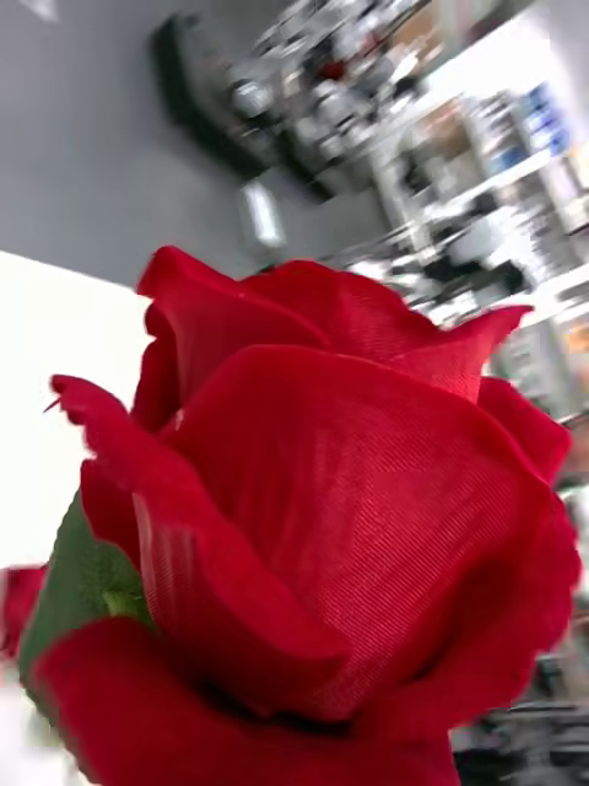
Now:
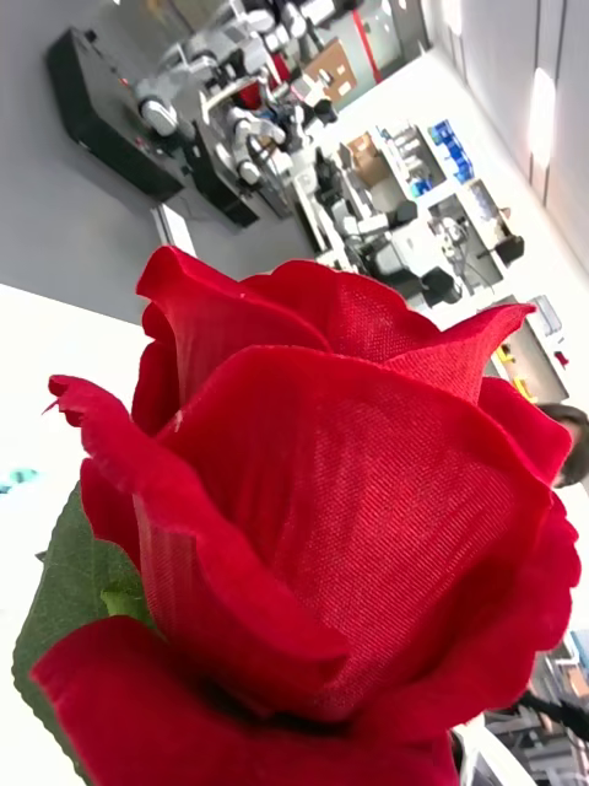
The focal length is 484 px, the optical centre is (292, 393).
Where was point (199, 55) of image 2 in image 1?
[292, 40]
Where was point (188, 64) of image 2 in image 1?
[281, 49]
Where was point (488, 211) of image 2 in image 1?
[571, 191]
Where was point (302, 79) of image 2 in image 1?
[392, 50]
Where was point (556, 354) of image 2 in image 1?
out of view
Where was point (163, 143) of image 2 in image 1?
[253, 123]
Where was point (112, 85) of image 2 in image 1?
[206, 69]
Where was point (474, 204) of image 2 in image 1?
[556, 183]
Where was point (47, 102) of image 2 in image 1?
[148, 88]
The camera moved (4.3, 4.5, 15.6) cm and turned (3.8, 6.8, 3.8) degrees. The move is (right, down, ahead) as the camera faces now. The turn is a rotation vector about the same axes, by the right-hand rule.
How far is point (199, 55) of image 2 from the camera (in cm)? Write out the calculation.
In image 1: (292, 40)
Lens distortion: small
With the camera's turn undone = (292, 40) rotated by (-3.8, -6.8, -3.8) degrees = (214, 86)
Disparity in y = 86 - 55 = 31 px
Pixels from centre = 86 - 393 = -307 px
Depth = (focal length * move down - pixels from centre * move ahead) / disparity = (484 * 4.5 - (-307) * 15.6) / 31 = (2178 - (-4789.2)) / 31 = 6967.2 / 31 = 224.7 cm
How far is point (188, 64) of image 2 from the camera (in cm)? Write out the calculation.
In image 1: (281, 49)
Lens distortion: small
With the camera's turn undone = (281, 49) rotated by (-3.8, -6.8, -3.8) degrees = (204, 95)
Disparity in y = 95 - 64 = 31 px
Pixels from centre = 95 - 393 = -298 px
Depth = (focal length * move down - pixels from centre * move ahead) / disparity = (484 * 4.5 - (-298) * 15.6) / 31 = (2178 - (-4648.8)) / 31 = 6826.8 / 31 = 220.2 cm
